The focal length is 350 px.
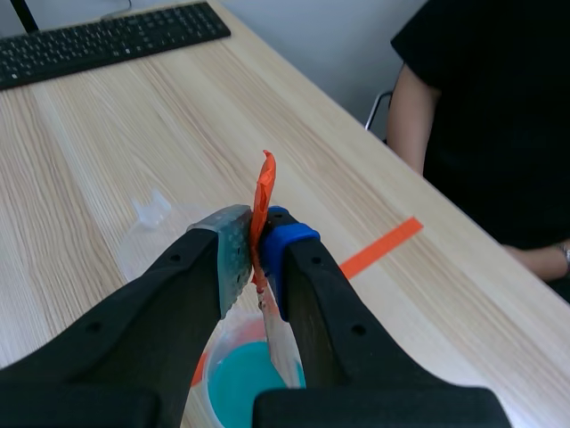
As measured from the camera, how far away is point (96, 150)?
0.47 m

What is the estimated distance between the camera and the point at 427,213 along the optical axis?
1.517 ft

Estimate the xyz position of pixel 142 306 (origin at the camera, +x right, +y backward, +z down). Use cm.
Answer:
(-2.9, -6.9, 1.9)

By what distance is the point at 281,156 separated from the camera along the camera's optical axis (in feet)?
1.64

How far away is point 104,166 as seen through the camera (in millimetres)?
459

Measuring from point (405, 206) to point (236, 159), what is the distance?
24.0 centimetres

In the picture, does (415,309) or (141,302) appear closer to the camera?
(141,302)

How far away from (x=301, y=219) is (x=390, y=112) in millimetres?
350

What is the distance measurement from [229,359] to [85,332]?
27.7cm

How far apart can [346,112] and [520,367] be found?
1.359 ft

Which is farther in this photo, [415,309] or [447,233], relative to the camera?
[447,233]

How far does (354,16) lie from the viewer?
75.0 centimetres

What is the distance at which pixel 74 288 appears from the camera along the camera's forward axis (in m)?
0.36

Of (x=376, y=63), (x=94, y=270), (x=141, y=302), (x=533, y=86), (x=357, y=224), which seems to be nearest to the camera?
(x=141, y=302)

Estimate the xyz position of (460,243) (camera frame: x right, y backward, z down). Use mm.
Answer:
(215, -439, 40)

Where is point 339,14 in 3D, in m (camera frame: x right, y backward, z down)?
(0.107, -0.750, -0.429)

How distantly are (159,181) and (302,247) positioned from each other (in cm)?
39.8

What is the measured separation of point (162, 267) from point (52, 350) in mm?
29

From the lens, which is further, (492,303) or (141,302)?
(492,303)

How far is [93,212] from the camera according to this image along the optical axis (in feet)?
1.37

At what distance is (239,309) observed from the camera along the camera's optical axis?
365 mm

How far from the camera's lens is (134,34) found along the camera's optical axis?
61.8 cm

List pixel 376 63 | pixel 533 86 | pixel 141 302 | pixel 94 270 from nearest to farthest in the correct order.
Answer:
pixel 141 302
pixel 94 270
pixel 533 86
pixel 376 63
